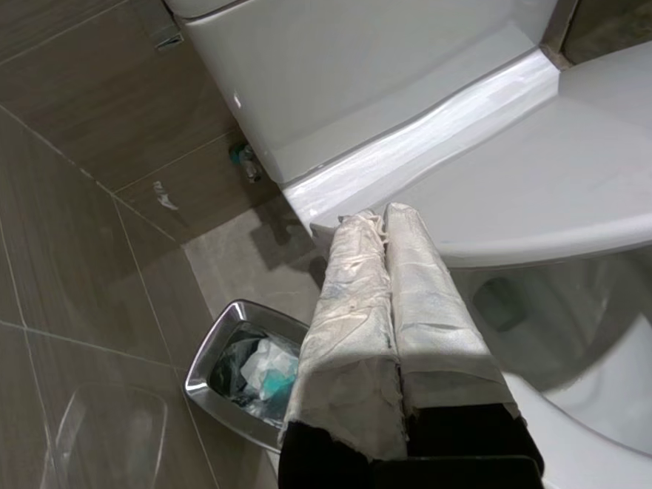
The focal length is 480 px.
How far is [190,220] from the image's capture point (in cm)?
105.8

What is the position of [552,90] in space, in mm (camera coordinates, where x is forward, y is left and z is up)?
(589, -282, 191)

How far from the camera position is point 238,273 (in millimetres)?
1079

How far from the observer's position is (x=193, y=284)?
1.059 meters

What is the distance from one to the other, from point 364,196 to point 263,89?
190mm

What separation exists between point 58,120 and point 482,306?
68.6 centimetres

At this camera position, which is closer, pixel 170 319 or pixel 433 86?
pixel 433 86

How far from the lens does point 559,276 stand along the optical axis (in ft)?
2.200

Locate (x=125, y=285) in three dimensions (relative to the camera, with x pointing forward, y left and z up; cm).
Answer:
(72.0, 30.1, -6.1)

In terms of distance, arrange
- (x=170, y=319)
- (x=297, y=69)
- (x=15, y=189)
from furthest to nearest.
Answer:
1. (x=170, y=319)
2. (x=15, y=189)
3. (x=297, y=69)

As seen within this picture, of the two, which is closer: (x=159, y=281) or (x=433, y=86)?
(x=433, y=86)

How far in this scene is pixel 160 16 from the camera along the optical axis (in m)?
0.397

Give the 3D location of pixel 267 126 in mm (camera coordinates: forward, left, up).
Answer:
(519, 63, 128)

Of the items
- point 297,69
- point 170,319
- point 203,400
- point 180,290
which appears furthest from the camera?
point 180,290

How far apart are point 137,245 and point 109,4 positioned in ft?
1.328

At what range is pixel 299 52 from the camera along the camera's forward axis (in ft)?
1.468

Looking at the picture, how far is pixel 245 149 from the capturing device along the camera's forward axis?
90.8 centimetres

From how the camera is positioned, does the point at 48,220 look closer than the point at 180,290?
Yes

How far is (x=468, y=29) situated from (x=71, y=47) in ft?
1.627

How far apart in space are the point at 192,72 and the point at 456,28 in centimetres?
40.7

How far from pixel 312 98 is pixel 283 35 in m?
0.098

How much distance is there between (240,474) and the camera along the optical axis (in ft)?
2.411

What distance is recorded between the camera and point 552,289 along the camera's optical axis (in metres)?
0.678
